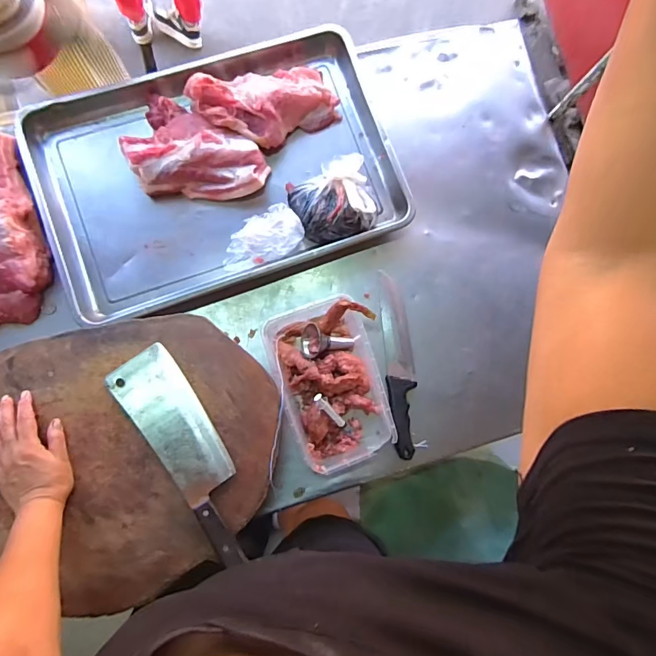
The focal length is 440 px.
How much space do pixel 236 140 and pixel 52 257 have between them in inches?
13.88

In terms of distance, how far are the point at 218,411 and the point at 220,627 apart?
0.396m

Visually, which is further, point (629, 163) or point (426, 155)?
point (426, 155)

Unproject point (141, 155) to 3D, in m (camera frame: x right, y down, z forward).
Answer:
(-0.297, -0.274, 0.698)

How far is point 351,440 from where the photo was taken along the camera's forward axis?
72.6 centimetres

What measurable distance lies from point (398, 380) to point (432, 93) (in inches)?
21.68

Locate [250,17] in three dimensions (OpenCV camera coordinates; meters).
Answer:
(-0.268, -1.083, 1.527)

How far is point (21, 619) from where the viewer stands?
407mm

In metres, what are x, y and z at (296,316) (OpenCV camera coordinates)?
(-0.053, -0.019, 0.739)

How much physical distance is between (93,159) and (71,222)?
4.64 inches

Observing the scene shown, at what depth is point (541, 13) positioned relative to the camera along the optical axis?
5.100 ft

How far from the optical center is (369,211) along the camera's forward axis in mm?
721

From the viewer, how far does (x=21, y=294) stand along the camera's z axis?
2.259 ft

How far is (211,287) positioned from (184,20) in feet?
3.969

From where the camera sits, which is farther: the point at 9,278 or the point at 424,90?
the point at 424,90

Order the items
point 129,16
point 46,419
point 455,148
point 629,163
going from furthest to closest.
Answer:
1. point 129,16
2. point 455,148
3. point 46,419
4. point 629,163

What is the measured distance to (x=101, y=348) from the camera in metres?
0.634

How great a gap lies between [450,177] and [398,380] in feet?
1.219

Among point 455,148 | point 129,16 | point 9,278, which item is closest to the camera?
point 9,278

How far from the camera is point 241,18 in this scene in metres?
1.521

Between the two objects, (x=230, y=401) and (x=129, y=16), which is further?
(x=129, y=16)

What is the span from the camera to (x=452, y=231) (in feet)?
2.575

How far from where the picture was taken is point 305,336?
739 mm
